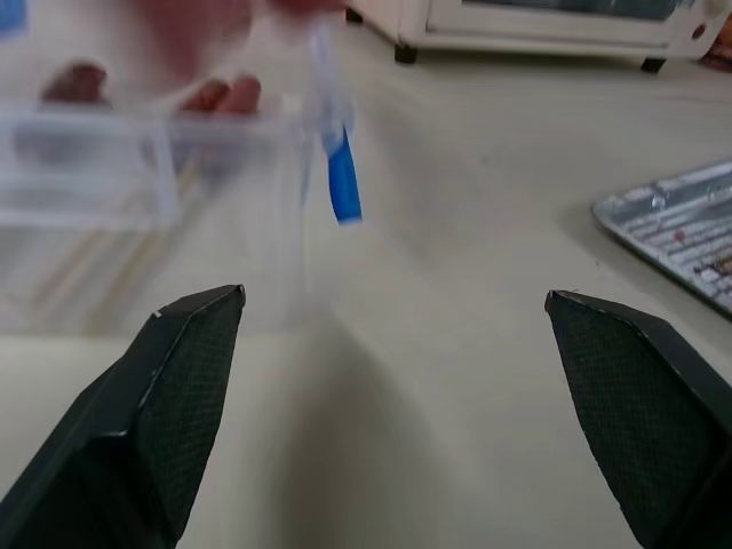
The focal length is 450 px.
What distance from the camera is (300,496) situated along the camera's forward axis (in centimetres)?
10.3

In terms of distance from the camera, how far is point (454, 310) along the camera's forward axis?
158 millimetres

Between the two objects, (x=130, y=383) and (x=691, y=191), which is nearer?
(x=130, y=383)

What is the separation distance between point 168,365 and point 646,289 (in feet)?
0.610

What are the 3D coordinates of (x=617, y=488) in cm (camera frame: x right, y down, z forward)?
(4.2, 3.6, 7.5)

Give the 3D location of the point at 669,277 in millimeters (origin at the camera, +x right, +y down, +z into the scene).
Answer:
(129, 0, 189)

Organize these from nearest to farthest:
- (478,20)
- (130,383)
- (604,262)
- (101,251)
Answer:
(130,383), (101,251), (604,262), (478,20)

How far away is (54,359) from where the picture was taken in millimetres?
127

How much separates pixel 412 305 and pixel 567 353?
6.9cm

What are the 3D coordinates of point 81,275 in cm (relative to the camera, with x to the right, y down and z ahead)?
(-9.2, 0.0, 14.6)

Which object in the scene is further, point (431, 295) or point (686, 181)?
point (686, 181)

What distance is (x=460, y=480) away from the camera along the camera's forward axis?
11.0 cm

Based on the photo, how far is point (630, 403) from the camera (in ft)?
0.236

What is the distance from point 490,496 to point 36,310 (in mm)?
134

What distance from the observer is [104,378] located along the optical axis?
0.203 feet

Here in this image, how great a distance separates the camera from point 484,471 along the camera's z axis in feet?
0.366

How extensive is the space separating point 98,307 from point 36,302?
0.017 m

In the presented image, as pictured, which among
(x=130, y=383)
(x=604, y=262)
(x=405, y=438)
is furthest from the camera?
(x=604, y=262)

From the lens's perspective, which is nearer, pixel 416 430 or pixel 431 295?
pixel 416 430

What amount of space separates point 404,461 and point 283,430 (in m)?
0.032

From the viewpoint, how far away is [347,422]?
0.394ft

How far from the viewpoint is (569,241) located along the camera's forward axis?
0.667ft

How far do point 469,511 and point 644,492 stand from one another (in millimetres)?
46
